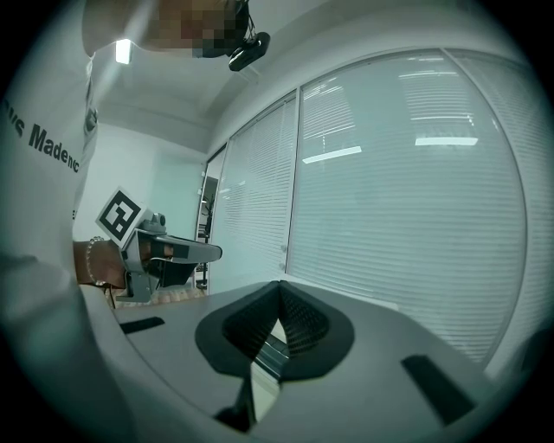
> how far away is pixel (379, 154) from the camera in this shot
15.2 inches
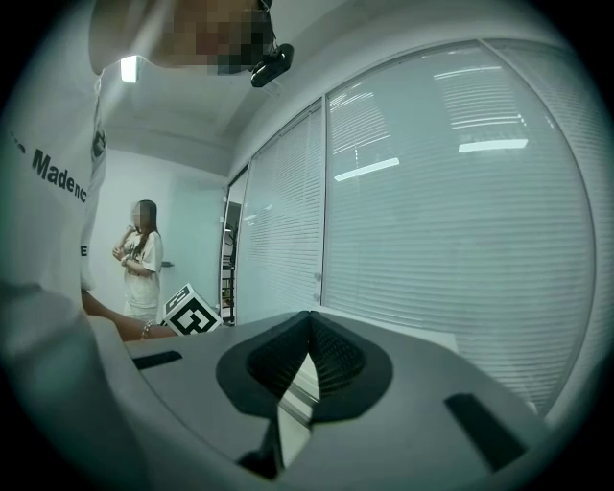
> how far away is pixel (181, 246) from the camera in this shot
59.9 inches
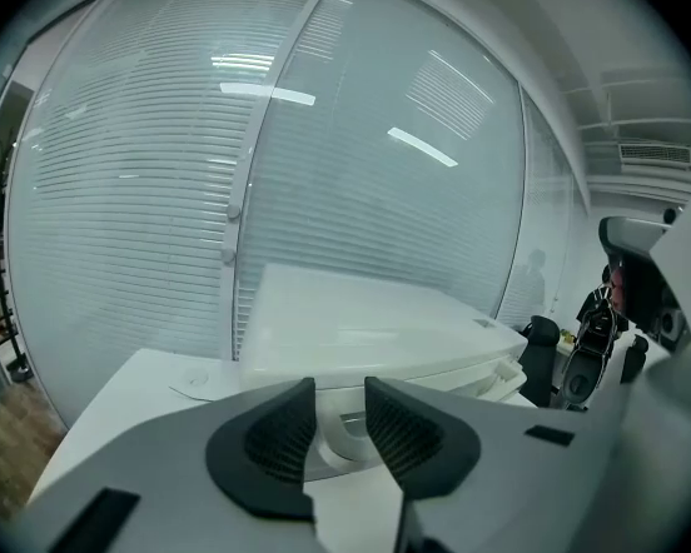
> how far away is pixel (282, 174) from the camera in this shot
14.4 inches
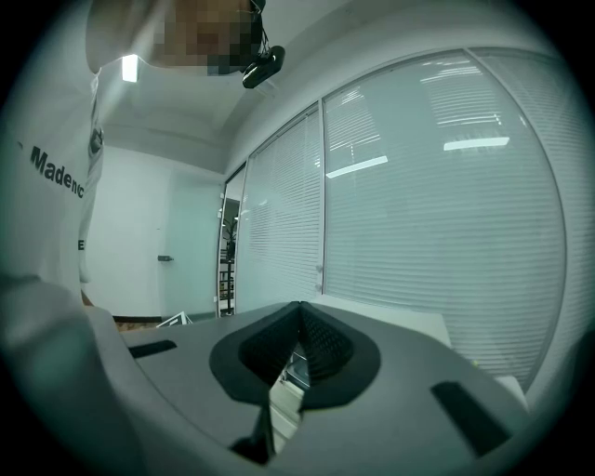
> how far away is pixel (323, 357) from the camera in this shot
2.8 inches
